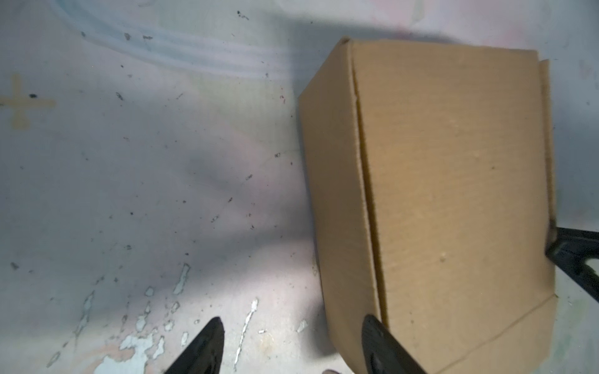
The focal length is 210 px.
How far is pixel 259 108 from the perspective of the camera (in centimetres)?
13.3

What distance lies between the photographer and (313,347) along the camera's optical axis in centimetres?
14.7

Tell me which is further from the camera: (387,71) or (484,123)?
(484,123)

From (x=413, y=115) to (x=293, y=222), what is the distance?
0.288ft

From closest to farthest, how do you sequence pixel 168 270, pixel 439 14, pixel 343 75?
pixel 343 75, pixel 168 270, pixel 439 14

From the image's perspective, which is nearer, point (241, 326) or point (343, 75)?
point (343, 75)

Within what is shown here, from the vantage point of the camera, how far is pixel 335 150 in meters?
0.109

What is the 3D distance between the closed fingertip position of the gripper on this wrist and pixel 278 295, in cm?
4.5

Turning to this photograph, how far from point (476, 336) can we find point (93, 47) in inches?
10.16

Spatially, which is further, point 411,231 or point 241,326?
point 241,326

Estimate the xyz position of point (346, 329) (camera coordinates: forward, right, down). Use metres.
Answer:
(0.124, 0.033, 0.069)

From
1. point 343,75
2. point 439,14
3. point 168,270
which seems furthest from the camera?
point 439,14

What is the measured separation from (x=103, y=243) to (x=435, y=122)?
0.184 meters

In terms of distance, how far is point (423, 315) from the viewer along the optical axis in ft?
0.355

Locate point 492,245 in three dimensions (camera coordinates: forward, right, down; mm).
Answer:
(129, 124, 23)

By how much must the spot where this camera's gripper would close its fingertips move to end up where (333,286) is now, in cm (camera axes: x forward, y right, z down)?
(3.8, 2.7, -0.2)

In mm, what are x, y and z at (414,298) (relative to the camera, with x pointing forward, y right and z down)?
(105, 62, 44)

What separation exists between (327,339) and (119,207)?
5.97 inches

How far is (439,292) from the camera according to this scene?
0.369 feet

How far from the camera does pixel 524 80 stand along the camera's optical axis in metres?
0.140

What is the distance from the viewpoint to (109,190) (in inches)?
4.32

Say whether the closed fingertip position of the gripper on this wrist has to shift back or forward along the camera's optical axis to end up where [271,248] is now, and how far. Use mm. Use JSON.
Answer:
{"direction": "forward", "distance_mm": 42}

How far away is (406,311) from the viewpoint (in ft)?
0.339

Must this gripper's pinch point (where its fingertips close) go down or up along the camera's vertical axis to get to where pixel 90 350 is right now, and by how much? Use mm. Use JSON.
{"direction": "down", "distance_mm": 19}

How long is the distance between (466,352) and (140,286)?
189mm

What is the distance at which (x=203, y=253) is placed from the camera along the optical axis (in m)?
0.124

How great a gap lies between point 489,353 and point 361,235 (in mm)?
120
